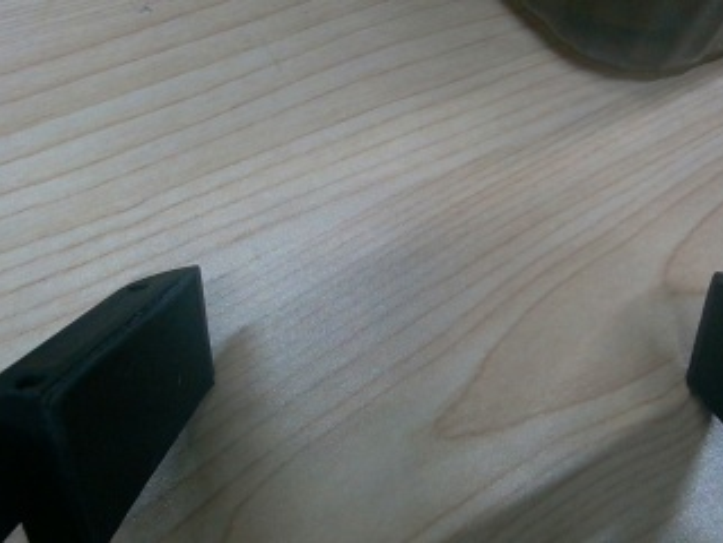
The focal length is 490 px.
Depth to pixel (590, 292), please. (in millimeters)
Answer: 101 millimeters
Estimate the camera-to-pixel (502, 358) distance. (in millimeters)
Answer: 96 millimeters
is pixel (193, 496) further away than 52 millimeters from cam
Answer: Yep
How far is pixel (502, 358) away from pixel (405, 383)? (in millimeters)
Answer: 20 millimeters
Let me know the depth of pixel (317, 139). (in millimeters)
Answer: 123 millimeters
